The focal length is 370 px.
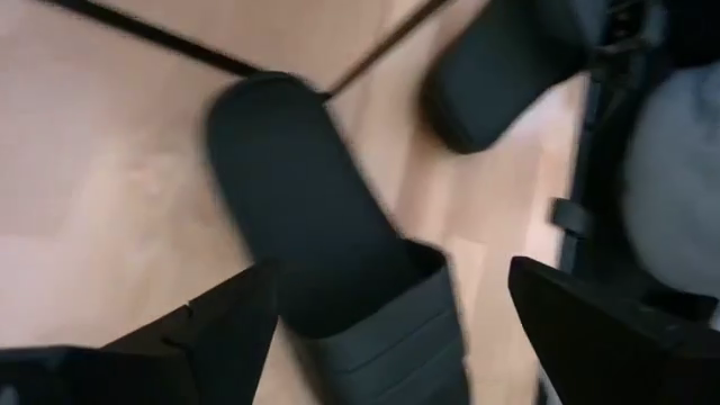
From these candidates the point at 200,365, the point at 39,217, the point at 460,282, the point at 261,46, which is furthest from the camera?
the point at 460,282

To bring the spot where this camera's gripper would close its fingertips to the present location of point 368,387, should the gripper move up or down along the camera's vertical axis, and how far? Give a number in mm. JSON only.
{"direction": "down", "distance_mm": 82}

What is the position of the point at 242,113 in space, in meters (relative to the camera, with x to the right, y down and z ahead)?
(-0.072, -0.056, 0.218)

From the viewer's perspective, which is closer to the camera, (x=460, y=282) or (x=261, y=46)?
(x=261, y=46)

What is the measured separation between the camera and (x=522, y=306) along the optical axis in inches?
3.88

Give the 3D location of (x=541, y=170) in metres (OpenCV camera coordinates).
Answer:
(0.174, -0.035, 0.354)

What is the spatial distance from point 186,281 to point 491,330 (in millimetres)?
248

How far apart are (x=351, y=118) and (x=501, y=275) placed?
0.626 feet

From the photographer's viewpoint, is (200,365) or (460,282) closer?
(200,365)

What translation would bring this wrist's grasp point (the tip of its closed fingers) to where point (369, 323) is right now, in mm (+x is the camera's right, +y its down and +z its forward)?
(-7, 45, 91)

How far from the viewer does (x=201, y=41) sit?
0.724ft

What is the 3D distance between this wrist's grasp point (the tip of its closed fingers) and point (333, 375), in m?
0.12

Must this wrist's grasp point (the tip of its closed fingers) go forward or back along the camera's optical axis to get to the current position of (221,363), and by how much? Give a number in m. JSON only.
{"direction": "back", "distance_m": 0.040}

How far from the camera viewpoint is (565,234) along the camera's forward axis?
0.36 metres

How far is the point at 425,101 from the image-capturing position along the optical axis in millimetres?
294

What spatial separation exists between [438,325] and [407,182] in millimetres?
110

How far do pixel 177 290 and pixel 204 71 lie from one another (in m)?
0.13

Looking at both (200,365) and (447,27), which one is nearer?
(200,365)

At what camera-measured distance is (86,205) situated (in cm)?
19.3

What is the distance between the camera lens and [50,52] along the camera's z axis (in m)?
0.19

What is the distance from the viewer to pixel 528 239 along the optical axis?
0.34 meters

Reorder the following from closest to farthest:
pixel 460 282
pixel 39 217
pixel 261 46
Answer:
pixel 39 217 → pixel 261 46 → pixel 460 282

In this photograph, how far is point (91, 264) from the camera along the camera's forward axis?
0.633 feet

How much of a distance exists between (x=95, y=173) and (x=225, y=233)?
7.5cm

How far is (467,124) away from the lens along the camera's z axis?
26.5 cm

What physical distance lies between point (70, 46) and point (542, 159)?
0.37 metres

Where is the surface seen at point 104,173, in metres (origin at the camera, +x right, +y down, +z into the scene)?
(-0.141, -0.018, 0.197)
